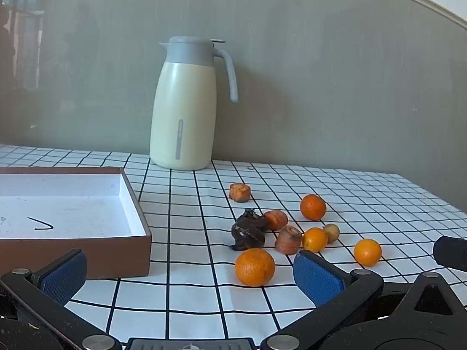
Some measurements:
Under the rule 'ignore the orange at (255, 266) unless it is the nearer of it and the cream thermos jug at (185, 101) to the lens', is the orange at (255, 266) ignored?
(A) no (B) yes
(A) no
If the lens is focused on the orange at (255, 266), should I tell the photographer to turn the focus farther or nearer to sharpen the cream thermos jug at (185, 101)?
(A) nearer (B) farther
(B) farther
If paint floods the photo upward from the bottom, does the orange at (255, 266) stay clear of it longer than the cream thermos jug at (185, 101)?
(A) no (B) yes
(A) no
